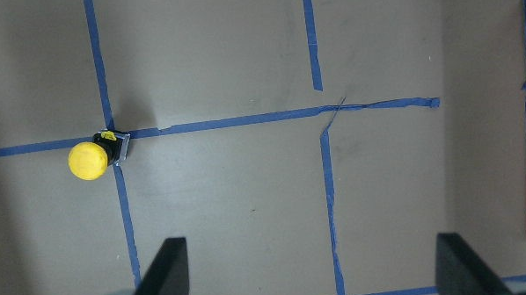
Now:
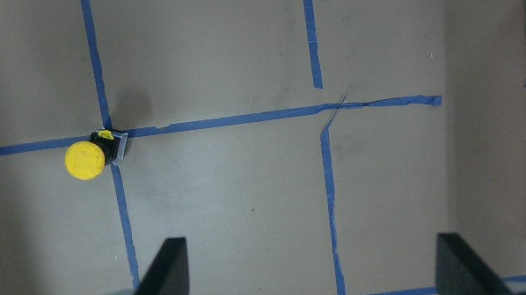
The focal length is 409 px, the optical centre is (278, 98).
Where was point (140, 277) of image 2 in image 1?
[141, 277]
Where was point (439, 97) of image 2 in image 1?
[437, 99]
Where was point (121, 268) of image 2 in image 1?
[123, 267]
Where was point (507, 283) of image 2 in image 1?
[507, 282]
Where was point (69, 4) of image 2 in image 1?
[72, 7]
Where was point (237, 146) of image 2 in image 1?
[237, 147]
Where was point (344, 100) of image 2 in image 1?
[343, 102]
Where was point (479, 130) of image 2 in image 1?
[477, 132]
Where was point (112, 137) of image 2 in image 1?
[114, 138]
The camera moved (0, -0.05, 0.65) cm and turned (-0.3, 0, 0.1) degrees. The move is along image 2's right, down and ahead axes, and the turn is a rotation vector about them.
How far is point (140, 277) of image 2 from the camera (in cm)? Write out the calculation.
Match in image 1: (141, 277)
Lens distortion: small
Corrected for the turn = (141, 277) rotated by (0.3, 0, -0.1) degrees = (142, 275)
Parallax in x = 142 - 140 = 2 px, too small to triangulate
Estimated depth ≈ 48.7 cm
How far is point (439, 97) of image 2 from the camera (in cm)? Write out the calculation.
Match in image 1: (437, 99)
Lens distortion: small
Corrected for the turn = (437, 99) rotated by (0.3, 0, -0.1) degrees = (437, 97)
Parallax in x = 437 - 439 = -2 px, too small to triangulate
Estimated depth ≈ 45.7 cm
